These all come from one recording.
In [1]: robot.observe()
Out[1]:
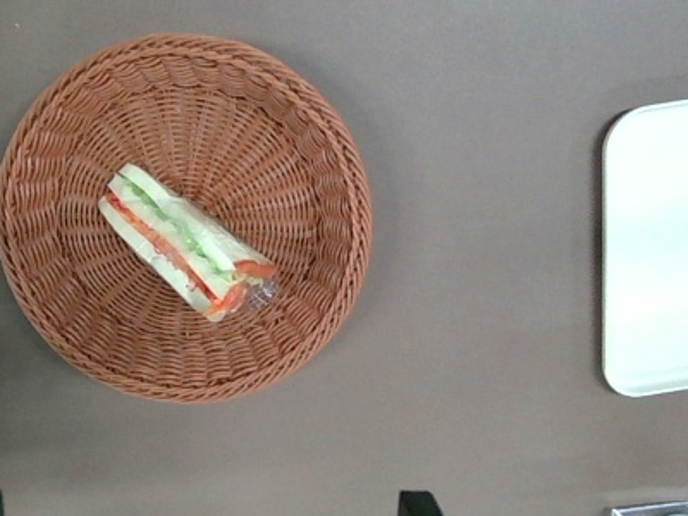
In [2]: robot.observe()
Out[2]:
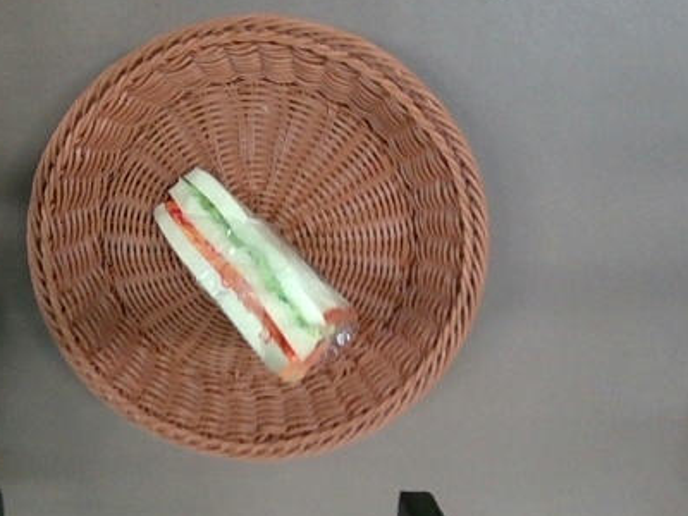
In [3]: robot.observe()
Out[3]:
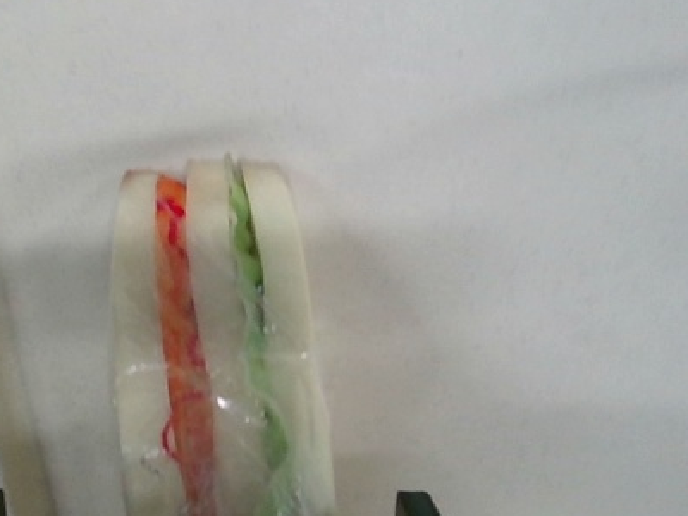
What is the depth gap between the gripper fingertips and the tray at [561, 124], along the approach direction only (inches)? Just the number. 1.3
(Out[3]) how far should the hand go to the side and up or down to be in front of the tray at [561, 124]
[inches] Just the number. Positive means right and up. [3.8, 3.6]
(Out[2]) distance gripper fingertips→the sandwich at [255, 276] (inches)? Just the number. 9.1
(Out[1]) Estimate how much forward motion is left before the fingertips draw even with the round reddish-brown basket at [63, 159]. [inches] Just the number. 15.6
